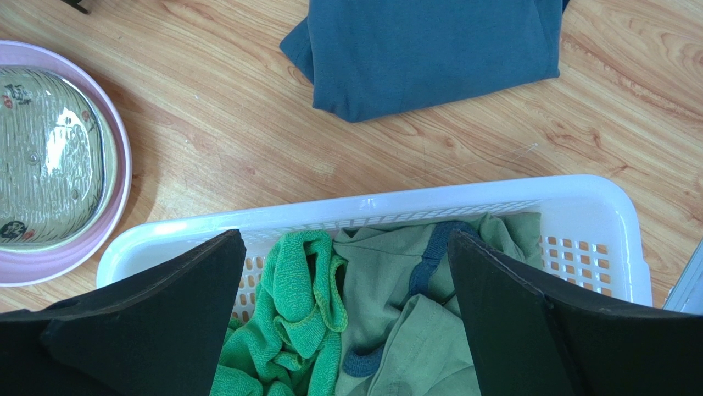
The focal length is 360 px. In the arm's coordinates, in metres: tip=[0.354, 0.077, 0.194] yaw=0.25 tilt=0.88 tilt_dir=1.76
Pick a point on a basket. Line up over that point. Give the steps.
Basket: pixel (351, 210)
Going straight down, the gripper lands at: (338, 223)
Gap right in the image ≈ 0.008 m
Gap up in the image ≈ 0.008 m
Image right, in the arm's axes = (cos(yaw), sin(yaw)) = (cos(0.25), sin(0.25)) = (0.969, 0.247)
Image up, in the arm's axes = (-sin(yaw), cos(yaw)) = (-0.247, 0.969)
Move = gap right * image right + gap up * image up = 0.008 * (0.969, 0.247) + 0.008 * (-0.247, 0.969) = (0.006, 0.010) m
Goal = tip + move = (0.354, 0.077) + (0.006, 0.010) = (0.360, 0.087) m
Distance to move = sqrt(0.006^2 + 0.010^2) = 0.012 m
Lined up already (within 0.02 m)? 0.012 < 0.02, so yes
